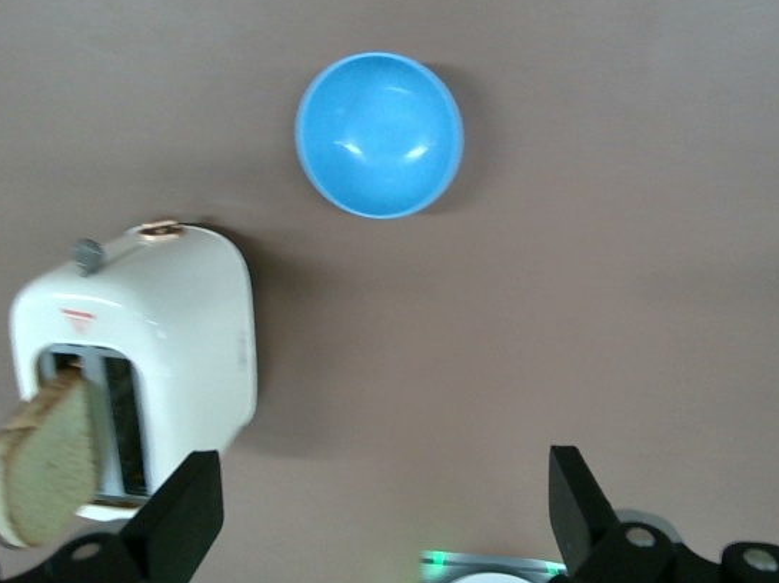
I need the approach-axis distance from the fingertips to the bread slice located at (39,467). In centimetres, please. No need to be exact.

23 centimetres from the fingertips.

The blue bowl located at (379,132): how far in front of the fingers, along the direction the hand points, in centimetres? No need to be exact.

About 35 centimetres.

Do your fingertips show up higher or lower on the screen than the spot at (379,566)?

In the image, the fingertips appear higher than the spot at (379,566).

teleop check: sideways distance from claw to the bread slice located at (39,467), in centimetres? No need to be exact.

Looks like 27 centimetres to the left.

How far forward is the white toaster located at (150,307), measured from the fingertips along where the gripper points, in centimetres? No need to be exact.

Roughly 25 centimetres ahead of the tips.

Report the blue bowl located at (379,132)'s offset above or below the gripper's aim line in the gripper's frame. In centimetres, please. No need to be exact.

Go 14 centimetres up.

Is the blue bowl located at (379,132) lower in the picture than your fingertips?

No.

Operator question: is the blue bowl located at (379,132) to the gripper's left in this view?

yes

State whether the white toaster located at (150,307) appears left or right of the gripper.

Left, as far as I can tell.

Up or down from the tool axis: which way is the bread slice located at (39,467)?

It's down in the gripper's frame.

